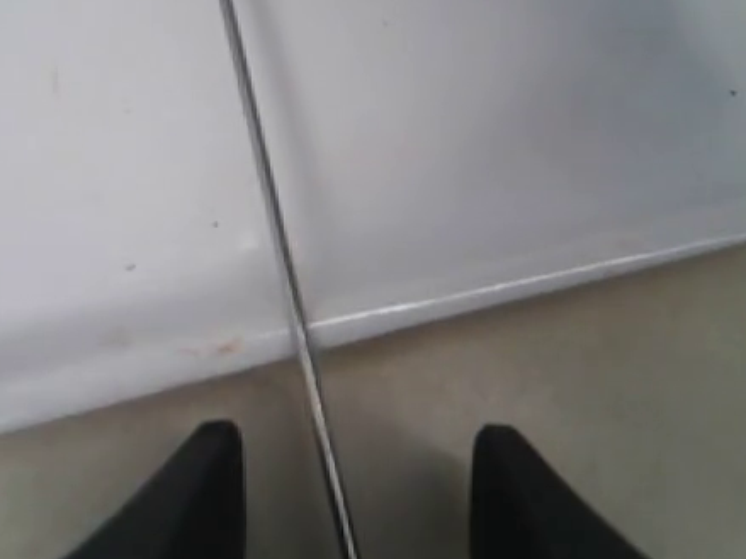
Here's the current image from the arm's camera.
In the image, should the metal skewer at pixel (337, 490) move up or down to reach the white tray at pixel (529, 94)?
up
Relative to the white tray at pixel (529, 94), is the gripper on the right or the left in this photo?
left
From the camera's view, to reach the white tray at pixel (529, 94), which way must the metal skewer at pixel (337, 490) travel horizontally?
right
